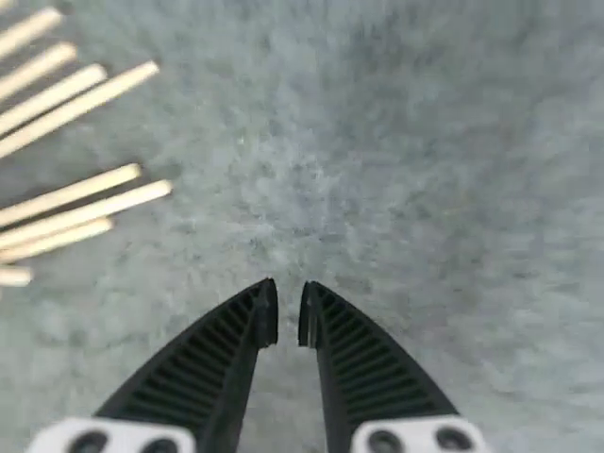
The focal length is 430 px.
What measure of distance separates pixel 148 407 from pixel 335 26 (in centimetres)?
13.4

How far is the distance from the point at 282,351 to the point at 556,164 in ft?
0.452

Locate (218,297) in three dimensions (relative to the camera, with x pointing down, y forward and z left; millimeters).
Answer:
(33, 188, 34)

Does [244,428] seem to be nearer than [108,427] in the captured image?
No

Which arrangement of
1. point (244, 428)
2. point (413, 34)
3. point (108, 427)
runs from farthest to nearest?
1. point (244, 428)
2. point (413, 34)
3. point (108, 427)

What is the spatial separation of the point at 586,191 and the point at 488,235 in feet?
0.133

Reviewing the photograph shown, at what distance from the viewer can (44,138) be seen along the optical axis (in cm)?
16.8

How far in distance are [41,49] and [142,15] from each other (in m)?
0.040

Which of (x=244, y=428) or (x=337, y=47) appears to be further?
(x=244, y=428)

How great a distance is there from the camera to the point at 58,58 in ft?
0.517

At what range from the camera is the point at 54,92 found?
0.160 m

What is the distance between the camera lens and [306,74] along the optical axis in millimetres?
159

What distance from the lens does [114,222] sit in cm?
17.8

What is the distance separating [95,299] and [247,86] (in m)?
0.113

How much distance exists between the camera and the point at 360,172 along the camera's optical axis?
6.68 inches

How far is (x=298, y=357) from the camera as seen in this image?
0.197 meters

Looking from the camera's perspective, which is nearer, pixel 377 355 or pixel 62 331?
pixel 377 355

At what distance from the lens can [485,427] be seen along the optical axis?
0.679 ft

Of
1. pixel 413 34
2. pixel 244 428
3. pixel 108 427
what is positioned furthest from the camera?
pixel 244 428

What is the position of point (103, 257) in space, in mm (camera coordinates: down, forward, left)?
(15, 183, 82)

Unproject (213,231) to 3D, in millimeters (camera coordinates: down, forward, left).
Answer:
(4, 179, 35)

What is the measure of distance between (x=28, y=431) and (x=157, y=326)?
9.4cm

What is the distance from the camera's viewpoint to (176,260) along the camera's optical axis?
0.183 meters
